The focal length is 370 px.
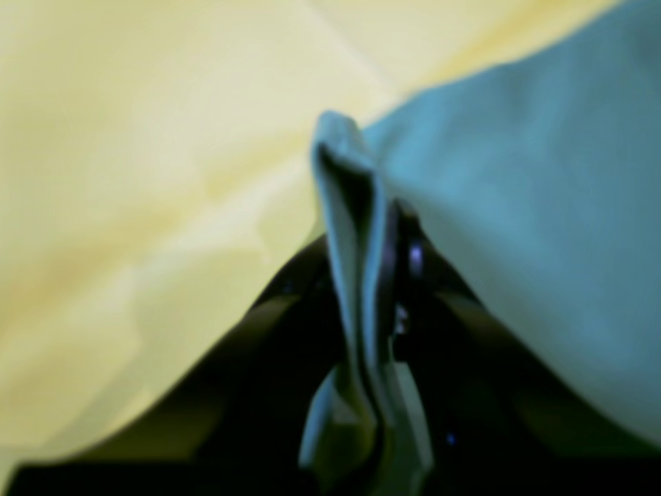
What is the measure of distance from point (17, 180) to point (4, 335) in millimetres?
53

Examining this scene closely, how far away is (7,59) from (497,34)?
0.21m

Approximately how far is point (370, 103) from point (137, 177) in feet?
0.32

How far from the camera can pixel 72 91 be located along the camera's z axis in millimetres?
154

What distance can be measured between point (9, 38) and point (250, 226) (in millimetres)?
124

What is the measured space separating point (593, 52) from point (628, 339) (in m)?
0.15

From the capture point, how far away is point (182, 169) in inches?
5.79

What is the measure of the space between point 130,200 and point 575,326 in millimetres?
178

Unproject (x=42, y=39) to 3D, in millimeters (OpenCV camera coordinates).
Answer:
(-115, -84, 162)

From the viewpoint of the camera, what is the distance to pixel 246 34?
17.1 cm

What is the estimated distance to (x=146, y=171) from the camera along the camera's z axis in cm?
14.5

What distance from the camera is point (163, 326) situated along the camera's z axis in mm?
127

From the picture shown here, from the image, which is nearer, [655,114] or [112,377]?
[112,377]

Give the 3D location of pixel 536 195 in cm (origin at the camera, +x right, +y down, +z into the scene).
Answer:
(9.0, -2.3, 15.5)

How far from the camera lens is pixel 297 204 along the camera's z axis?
0.15 m

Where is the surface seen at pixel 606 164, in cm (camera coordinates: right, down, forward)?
(13.1, -3.9, 16.3)

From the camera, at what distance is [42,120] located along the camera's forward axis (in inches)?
5.86

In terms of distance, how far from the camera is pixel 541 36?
182 millimetres

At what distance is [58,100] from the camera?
152 millimetres

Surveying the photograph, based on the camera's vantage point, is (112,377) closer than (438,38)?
Yes
